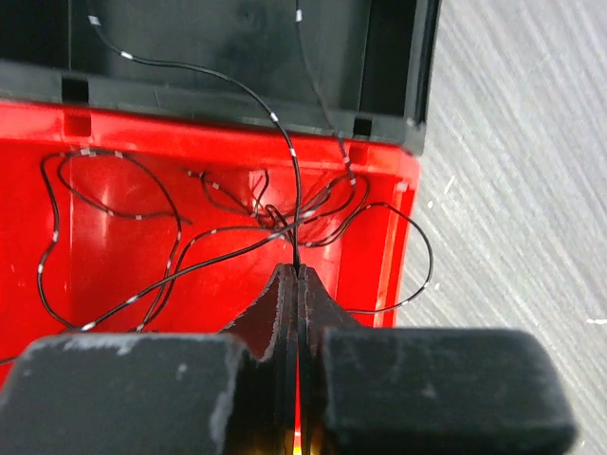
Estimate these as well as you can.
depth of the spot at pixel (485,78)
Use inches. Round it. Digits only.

9

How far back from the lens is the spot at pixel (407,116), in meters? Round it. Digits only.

0.17

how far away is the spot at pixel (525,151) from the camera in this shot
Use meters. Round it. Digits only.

0.25

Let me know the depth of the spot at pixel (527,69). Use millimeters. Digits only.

234

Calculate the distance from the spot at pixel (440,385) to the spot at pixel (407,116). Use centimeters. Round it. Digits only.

15

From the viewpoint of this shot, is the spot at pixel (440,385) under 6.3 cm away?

Yes

